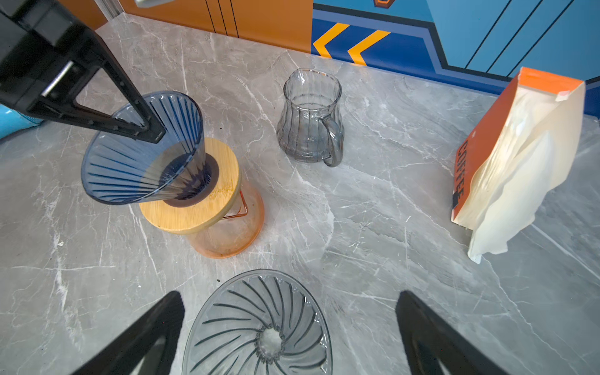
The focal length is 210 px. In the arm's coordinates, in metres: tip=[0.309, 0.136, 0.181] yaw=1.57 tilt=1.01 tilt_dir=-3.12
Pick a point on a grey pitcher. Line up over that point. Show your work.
Grey pitcher: pixel (309, 127)
Where the gripper would land: (295, 309)
Error right in the image: about 0.023 m
Error up in the image: about 0.199 m
Image right, in the arm's axes = (cos(yaw), sin(yaw)) = (cos(1.57), sin(1.57)) = (0.001, 1.000)
Image up, in the arm's axes = (-sin(yaw), cos(yaw)) = (-1.000, 0.001)
Move = error right * image right + error up * image up = 0.023 * (0.001, 1.000) + 0.199 * (-1.000, 0.001) = (-0.199, 0.023) m
New position = tip + move = (0.309, 0.136) + (-0.199, 0.023) = (0.110, 0.159) m
Length of the move = sqrt((-0.199)^2 + 0.023^2) = 0.200 m
Lined up before moving (within 0.02 m)? 0.200 >= 0.02, so no
